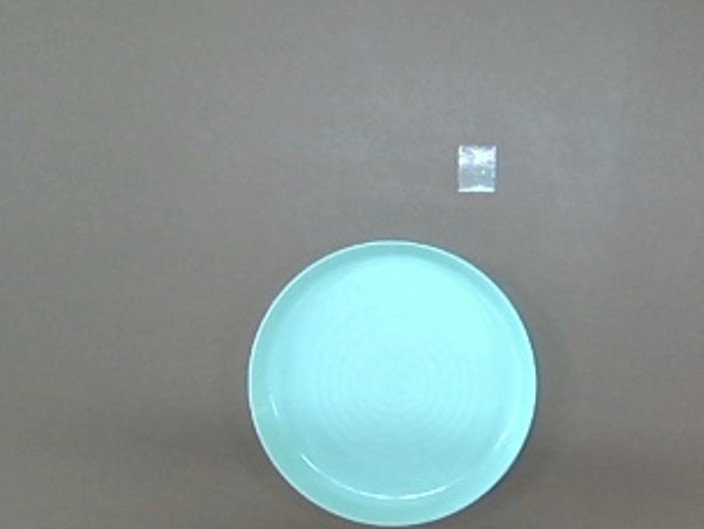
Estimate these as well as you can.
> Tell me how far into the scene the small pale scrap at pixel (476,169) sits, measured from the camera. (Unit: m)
The small pale scrap at pixel (476,169) sits 0.581 metres from the camera.
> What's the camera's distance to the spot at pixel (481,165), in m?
Seen from the camera, the spot at pixel (481,165) lies at a depth of 0.581 metres.
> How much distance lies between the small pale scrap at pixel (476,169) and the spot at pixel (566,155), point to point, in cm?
The real-world distance between the small pale scrap at pixel (476,169) and the spot at pixel (566,155) is approximately 5.9 centimetres.
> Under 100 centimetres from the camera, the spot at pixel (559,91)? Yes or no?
yes
